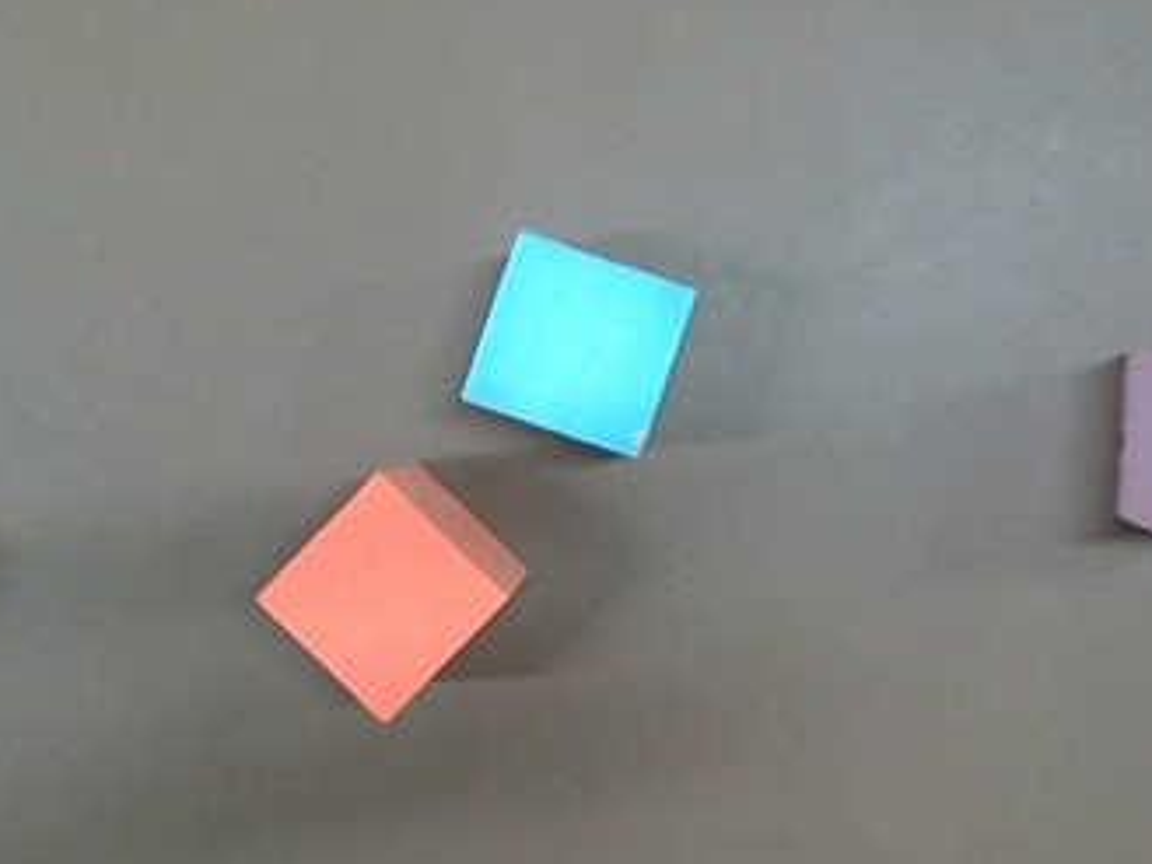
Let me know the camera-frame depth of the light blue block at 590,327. 44.1 centimeters
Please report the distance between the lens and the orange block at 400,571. 44.1 centimeters
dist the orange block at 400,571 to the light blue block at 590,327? 10.1 centimeters
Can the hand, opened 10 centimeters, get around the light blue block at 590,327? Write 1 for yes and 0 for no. 1
